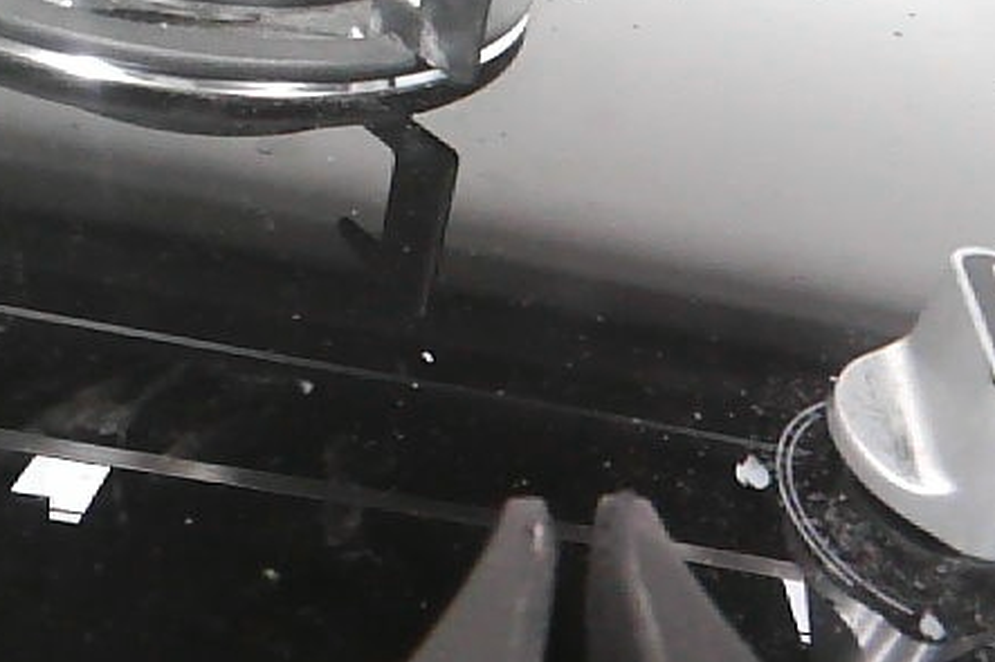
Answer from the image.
For the fingers to line up with the knob located at (966, 409), the hand should shift 5.9 cm right.
Ignoring sideways offset, the knob located at (966, 409) is ahead of the fingertips along the tool axis by 5.1 cm.
